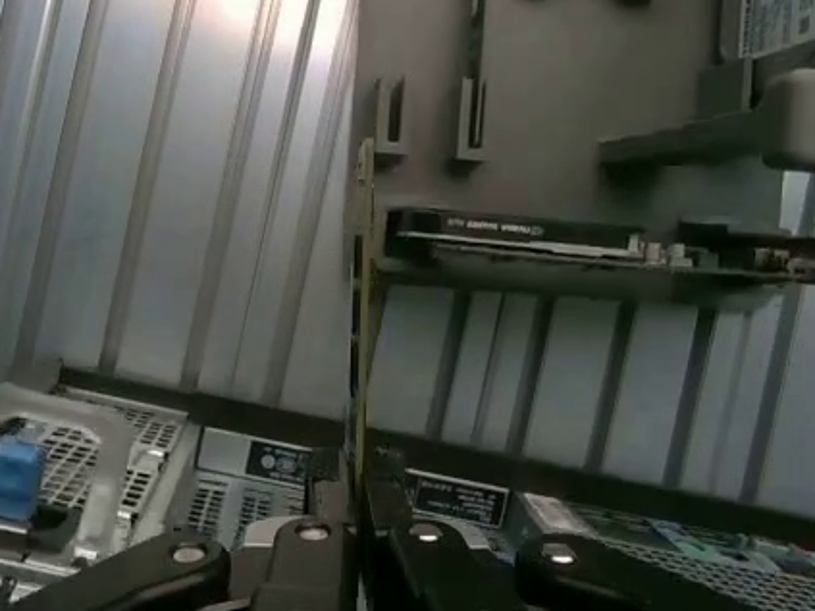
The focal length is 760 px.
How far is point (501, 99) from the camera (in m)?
0.35
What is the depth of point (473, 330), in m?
0.36
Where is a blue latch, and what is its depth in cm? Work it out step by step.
Pixel: (18, 461)
Endpoints: (8, 519), (21, 441)
Apparent size = sqrt((21 - 8)^2 + (519 - 441)^2) = 79 px
Physical size: about 2.1 cm
Distance = focal length * physical size / apparent size = 760 * 2.1 / 79 = 20.2 cm
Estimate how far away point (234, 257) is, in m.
0.36
